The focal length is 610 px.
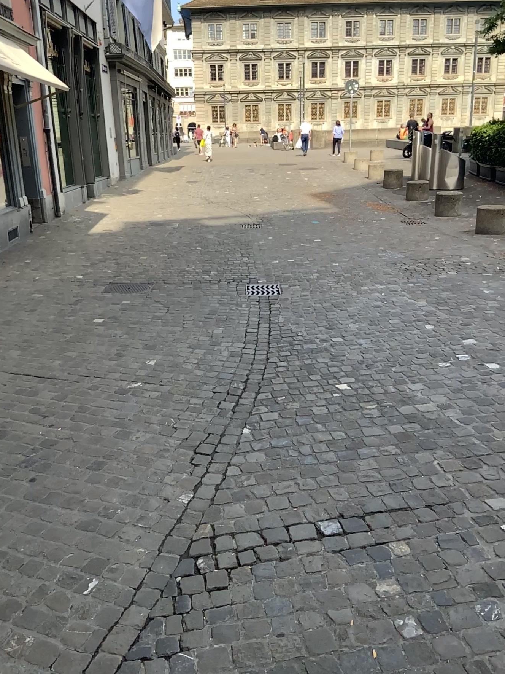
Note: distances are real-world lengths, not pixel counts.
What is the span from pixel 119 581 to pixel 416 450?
161cm

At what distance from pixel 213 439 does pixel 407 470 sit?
1.05 meters

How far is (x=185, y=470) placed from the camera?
3.04 metres

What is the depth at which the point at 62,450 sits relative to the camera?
3.20 m

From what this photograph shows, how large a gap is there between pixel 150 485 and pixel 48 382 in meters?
1.54

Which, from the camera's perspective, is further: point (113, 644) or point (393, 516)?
point (393, 516)

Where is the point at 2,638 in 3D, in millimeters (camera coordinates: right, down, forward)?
(-819, 990, 2000)

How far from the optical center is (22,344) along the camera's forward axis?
15.9 feet

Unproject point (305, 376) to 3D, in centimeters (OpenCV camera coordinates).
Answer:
(36, 27, 416)

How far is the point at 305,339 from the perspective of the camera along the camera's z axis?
4.88 metres

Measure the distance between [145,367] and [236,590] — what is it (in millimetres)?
2385

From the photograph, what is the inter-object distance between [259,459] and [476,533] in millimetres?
1115

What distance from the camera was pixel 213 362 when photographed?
448cm

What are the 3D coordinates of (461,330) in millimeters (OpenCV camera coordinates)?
(1674, -50, 4883)

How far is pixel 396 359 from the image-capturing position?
4359mm

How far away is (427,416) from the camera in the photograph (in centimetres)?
348

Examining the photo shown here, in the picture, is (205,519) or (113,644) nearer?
(113,644)

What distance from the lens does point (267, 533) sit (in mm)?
2525

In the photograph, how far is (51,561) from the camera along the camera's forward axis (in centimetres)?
237

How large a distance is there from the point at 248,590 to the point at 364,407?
5.48 feet
